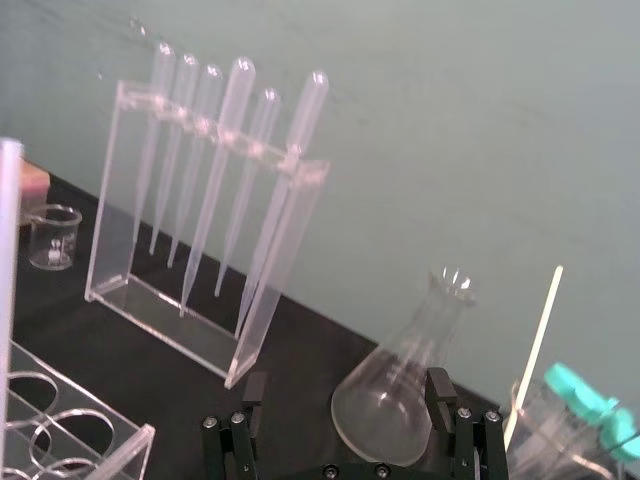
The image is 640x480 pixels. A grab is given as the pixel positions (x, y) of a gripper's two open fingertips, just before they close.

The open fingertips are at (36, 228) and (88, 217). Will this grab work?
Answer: No

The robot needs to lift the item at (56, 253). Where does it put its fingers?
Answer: [[11, 239], [90, 244]]

